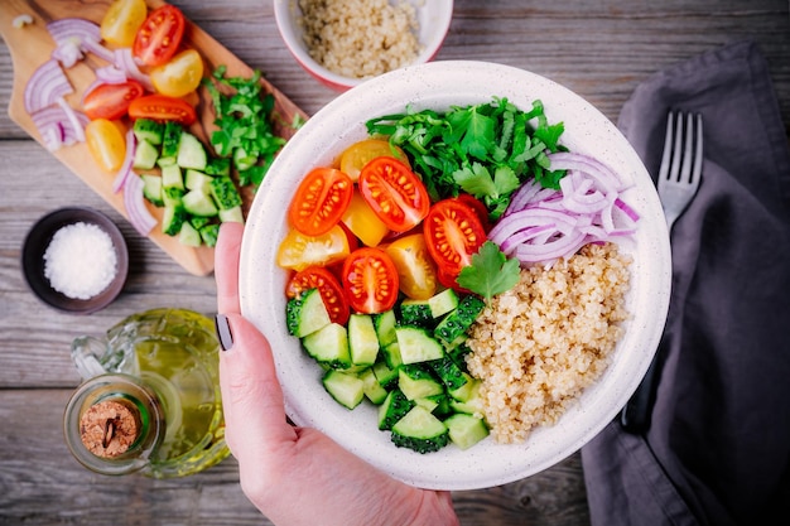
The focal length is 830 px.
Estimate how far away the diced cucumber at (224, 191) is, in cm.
50.2
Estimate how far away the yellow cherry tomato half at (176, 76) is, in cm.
49.7
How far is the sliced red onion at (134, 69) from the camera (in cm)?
51.0
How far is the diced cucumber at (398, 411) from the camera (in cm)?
41.5
